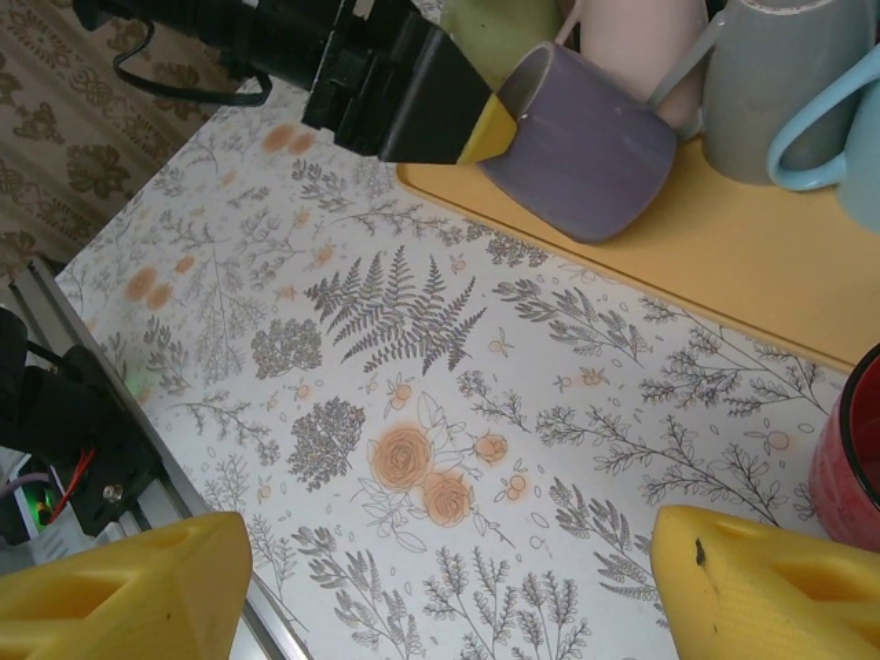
Q1. After rotating the image 180 degrees, would the red cup be shown higher than the purple mug?
A1. yes

Q2. For the purple mug to have a smaller x coordinate than the red cup, which way must the x-axis increase across the image: left or right?
A2. right

Q3. If this photo were flipped left-to-right, would the red cup appear to the right or left of the purple mug?
A3. left

Q4. Ranking the objects by how close they appear to the image's bottom edge, closest first, does the handle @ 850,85 rank above the red cup?
A4. no

Q5. To keep the part of the yellow tray @ 772,261 in view, which half of the photo should you cover, the right or left?
A5. left

Q6. Splitting the photo down the middle, which half would be safe to throw away if the handle is needed, right or left?
A6. left

